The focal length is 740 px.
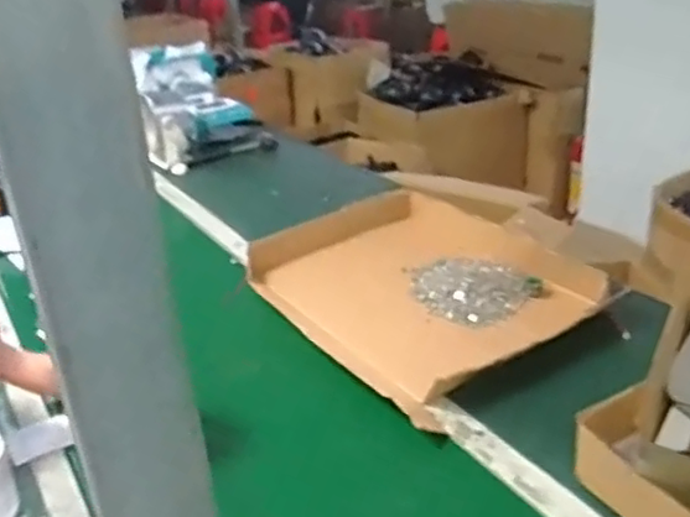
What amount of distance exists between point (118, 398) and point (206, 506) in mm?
45

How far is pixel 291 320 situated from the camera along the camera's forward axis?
1118 mm

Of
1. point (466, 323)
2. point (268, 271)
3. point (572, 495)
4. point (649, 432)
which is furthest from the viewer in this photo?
point (268, 271)

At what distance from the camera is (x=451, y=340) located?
107.9 centimetres

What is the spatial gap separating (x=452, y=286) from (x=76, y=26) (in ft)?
3.503

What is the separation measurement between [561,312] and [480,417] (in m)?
0.233

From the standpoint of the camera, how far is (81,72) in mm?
146

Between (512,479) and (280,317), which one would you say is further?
(280,317)

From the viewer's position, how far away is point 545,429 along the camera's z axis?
0.900 m

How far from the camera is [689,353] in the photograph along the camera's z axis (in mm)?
715

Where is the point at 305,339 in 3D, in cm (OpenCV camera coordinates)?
(-5.8, 11.8, 107.6)

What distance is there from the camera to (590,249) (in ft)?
7.078

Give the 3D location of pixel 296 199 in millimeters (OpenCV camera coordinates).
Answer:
(-112, -136, 1720)

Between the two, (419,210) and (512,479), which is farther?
(419,210)

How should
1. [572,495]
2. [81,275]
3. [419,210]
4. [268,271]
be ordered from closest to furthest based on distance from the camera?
[81,275], [572,495], [268,271], [419,210]

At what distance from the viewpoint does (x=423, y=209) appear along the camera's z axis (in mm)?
1437

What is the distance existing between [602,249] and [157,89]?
4.528 feet

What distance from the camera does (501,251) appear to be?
1258mm

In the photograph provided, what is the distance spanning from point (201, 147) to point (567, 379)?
130.7 centimetres

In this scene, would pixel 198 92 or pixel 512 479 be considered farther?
pixel 198 92

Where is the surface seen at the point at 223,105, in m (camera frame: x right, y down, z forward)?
(-0.357, -0.449, 2.178)

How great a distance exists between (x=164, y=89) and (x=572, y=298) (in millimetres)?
1442

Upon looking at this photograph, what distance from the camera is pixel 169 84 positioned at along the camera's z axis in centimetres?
215.5
